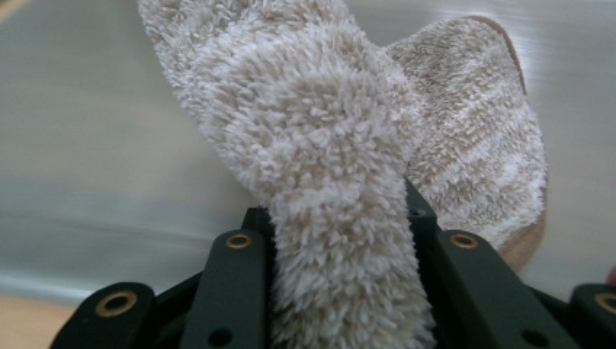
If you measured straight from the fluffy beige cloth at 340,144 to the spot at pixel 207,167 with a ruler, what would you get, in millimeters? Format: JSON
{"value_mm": 84}
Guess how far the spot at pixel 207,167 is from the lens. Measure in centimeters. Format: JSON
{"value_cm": 13.8}
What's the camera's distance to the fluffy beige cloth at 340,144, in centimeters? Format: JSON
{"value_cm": 7.2}
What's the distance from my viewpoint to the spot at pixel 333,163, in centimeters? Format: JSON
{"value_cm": 7.1}
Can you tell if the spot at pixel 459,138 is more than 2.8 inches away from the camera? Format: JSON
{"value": true}
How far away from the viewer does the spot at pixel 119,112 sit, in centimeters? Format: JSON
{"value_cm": 15.7}
